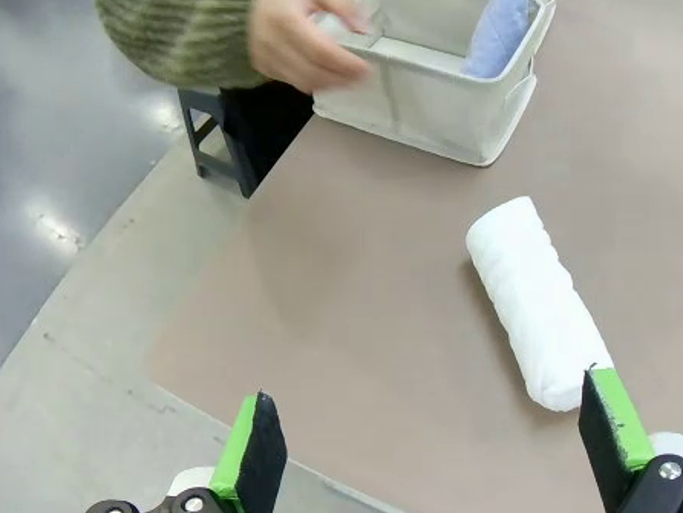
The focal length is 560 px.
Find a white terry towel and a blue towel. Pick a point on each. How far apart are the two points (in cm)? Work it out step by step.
White terry towel: at (555, 339), depth: about 49.2 cm
Blue towel: at (504, 20), depth: about 65.8 cm
Gap in the image plane: about 37.1 cm
Depth gap = 65.8 - 49.2 = 16.6 cm
Distance = sqrt(gap in the image plane^2 + depth gap^2) = sqrt(37.1^2 + 16.6^2) = 40.6 cm
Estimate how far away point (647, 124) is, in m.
0.74
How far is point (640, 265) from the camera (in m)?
0.61
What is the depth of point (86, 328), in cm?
160.5
